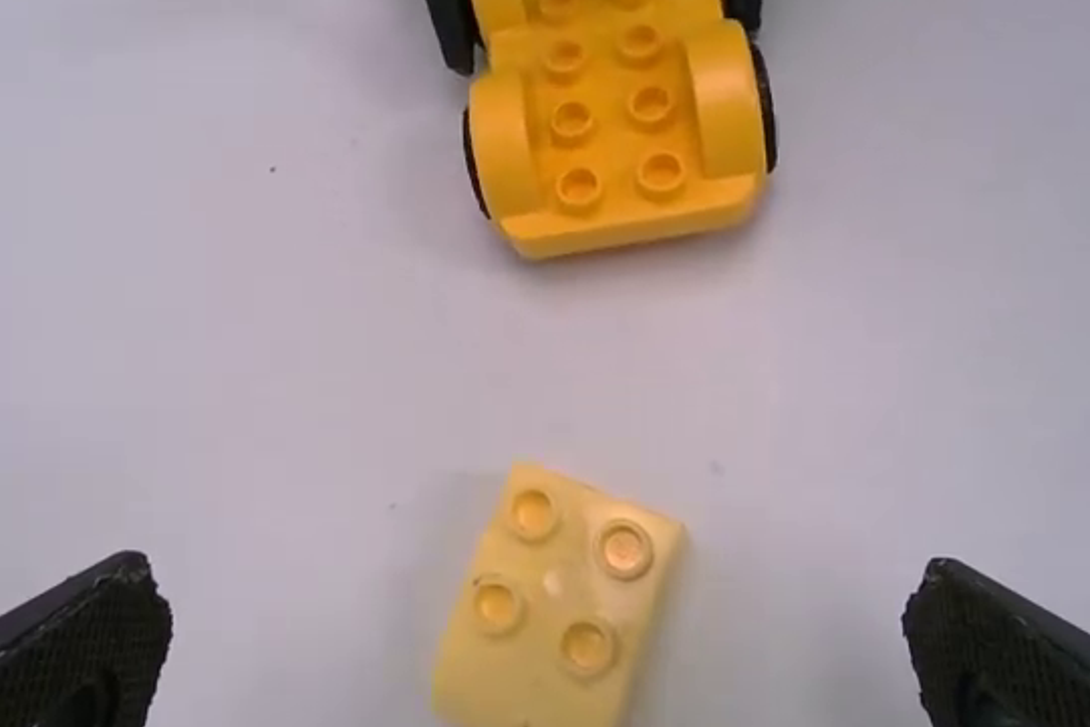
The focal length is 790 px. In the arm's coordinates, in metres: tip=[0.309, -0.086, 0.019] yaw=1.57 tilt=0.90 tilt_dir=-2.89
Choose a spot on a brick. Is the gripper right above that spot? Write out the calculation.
Brick: pixel (559, 627)
Where the gripper would land: (602, 612)
Error right in the picture ≈ -0.007 m
Error up in the picture ≈ -0.002 m
Picture right, in the arm's axes = (cos(yaw), sin(yaw)) = (cos(1.57), sin(1.57)) = (0.001, 1.000)
Picture up, in the arm's axes = (-sin(yaw), cos(yaw)) = (-1.000, 0.001)
Move = error right * picture right + error up * picture up = -0.007 * (0.001, 1.000) + (-0.002) * (-1.000, 0.001) = (0.002, -0.007) m
New position = tip + move = (0.309, -0.086) + (0.002, -0.007) = (0.311, -0.093) m
Length of the move = sqrt(0.002^2 + (-0.007)^2) = 0.007 m
Lined up (within 0.02 m)? 0.007 < 0.02, so yes
